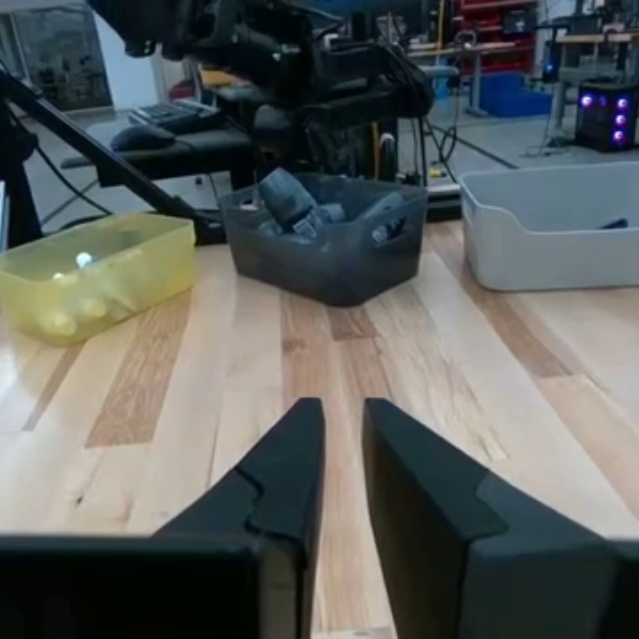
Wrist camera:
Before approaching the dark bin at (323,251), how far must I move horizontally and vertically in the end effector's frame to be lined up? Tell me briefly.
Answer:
Shift 2.0 cm right and 6.4 cm down.
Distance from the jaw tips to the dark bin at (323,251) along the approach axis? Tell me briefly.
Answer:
Around 40.6 cm forward.
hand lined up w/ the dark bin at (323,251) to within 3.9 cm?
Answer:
no
